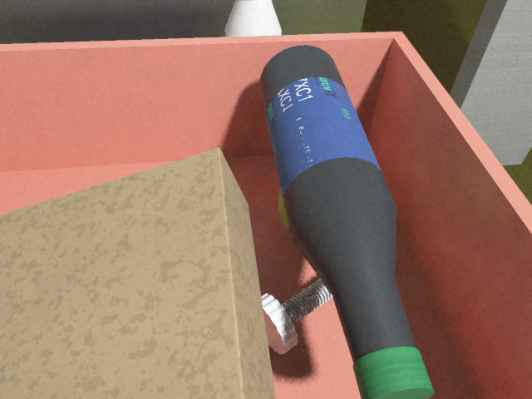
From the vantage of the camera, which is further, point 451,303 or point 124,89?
point 124,89

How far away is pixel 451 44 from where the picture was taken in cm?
200.1

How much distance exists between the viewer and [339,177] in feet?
0.736

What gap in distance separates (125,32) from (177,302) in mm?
546

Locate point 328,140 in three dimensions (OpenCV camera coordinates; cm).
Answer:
(3.5, -3.3, 24.2)

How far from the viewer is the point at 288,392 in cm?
27.1

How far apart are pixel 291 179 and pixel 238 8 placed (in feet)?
0.626

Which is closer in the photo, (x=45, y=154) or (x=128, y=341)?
(x=128, y=341)

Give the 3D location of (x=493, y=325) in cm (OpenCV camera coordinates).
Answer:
(13.1, 7.3, 25.0)

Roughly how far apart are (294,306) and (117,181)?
0.139 meters

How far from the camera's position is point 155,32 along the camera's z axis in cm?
61.4

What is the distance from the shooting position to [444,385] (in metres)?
0.277

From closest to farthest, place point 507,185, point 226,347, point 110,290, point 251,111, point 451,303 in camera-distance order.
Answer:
point 226,347, point 110,290, point 507,185, point 451,303, point 251,111

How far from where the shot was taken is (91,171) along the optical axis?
401mm

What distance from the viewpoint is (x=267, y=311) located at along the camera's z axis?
268mm

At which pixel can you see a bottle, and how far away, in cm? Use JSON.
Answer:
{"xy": [342, 216], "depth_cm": 21.4}

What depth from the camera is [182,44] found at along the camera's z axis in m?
0.332

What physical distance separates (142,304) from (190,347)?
0.096 ft
